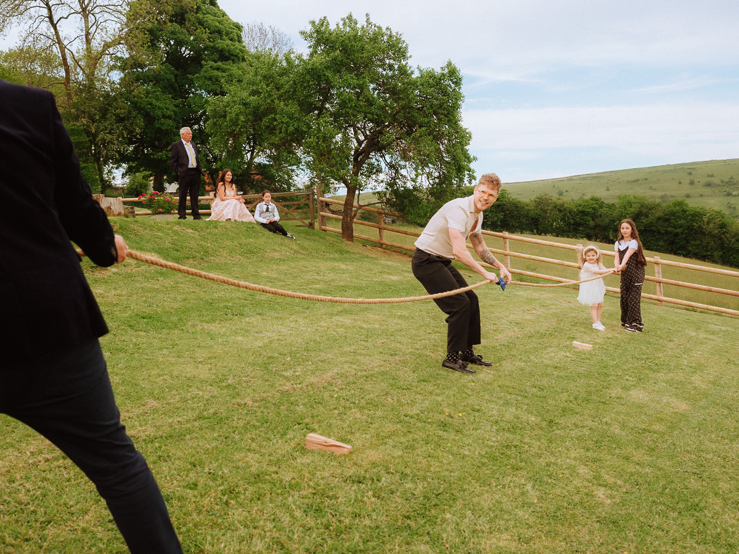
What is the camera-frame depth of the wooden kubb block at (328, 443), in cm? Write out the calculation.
Edges: (305, 439), (352, 448)
True size across the line of sight: about 32.8 cm
Size in the image = sqrt((352 - 305)^2 + (448 - 439)^2) = 48 px
Focal length: about 510 px
Depth = focal length * true size / size in the image = 510 * 32.8 / 48 = 348.5 cm
